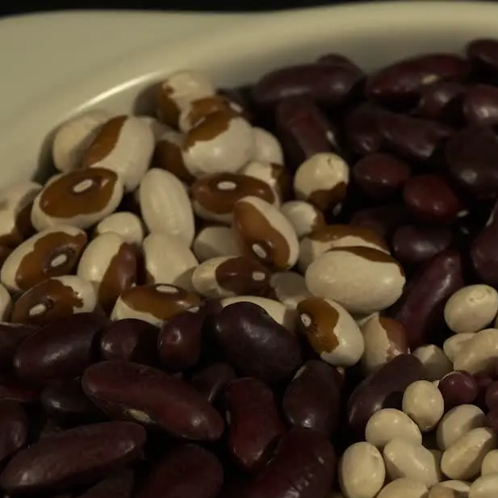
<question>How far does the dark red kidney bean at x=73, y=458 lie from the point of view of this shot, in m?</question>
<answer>0.21 m.</answer>
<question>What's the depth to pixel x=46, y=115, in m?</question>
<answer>0.27 m.</answer>
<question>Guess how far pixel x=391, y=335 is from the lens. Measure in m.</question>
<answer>0.24 m.</answer>
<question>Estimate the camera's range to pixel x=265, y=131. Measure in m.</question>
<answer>0.27 m.</answer>
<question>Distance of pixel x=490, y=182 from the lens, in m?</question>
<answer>0.25 m.</answer>
